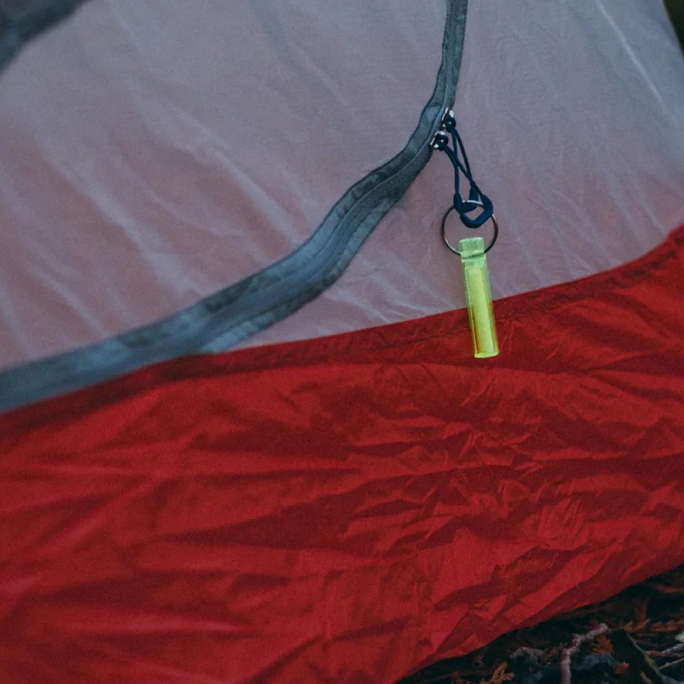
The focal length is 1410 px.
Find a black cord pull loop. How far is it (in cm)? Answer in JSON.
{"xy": [461, 171], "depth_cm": 60.3}
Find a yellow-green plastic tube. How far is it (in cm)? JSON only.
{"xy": [479, 297], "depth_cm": 60.3}
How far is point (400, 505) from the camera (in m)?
0.586
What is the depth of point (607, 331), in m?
0.644
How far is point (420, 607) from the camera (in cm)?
58.5
